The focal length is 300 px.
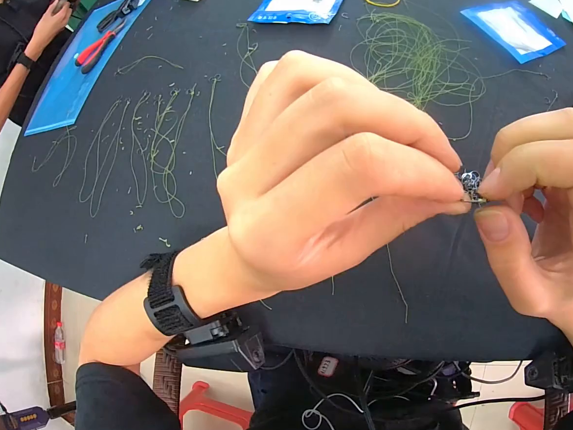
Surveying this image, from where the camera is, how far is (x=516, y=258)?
8.2 cm

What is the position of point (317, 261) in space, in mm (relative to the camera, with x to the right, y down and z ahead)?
(12, 18, 112)

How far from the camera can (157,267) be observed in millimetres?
188

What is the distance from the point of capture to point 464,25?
0.819ft

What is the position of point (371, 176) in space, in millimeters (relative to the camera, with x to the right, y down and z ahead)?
(20, -10, 70)

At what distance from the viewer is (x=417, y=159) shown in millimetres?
75

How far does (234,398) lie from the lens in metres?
0.89

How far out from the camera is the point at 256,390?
1.545 ft

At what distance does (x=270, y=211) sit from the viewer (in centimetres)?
8.2

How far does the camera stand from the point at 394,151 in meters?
0.07

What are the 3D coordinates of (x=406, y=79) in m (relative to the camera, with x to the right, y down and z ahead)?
(0.107, -0.131, 0.246)

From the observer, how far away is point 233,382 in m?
0.99

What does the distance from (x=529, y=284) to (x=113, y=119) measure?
0.43 meters
